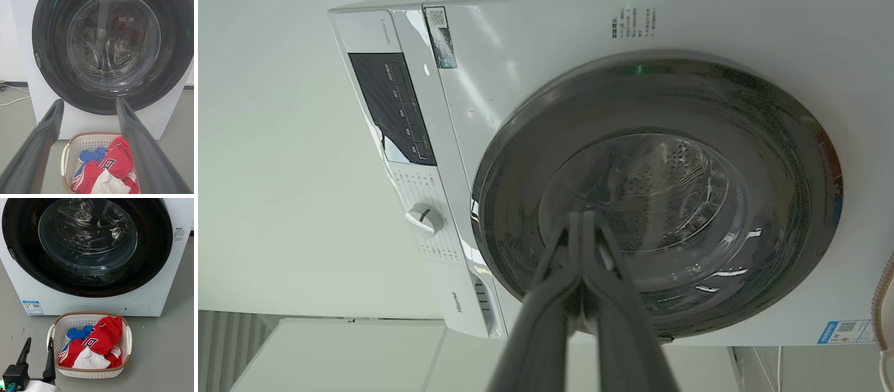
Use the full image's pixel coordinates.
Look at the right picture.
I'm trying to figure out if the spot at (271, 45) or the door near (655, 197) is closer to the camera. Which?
the door near (655, 197)
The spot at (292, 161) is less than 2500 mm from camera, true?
yes
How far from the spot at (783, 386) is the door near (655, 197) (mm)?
994 mm
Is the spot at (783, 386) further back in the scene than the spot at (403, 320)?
no
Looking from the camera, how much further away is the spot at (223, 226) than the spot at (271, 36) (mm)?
420 mm
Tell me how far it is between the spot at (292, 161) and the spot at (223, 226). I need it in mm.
496 mm
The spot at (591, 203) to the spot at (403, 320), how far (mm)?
1421 mm
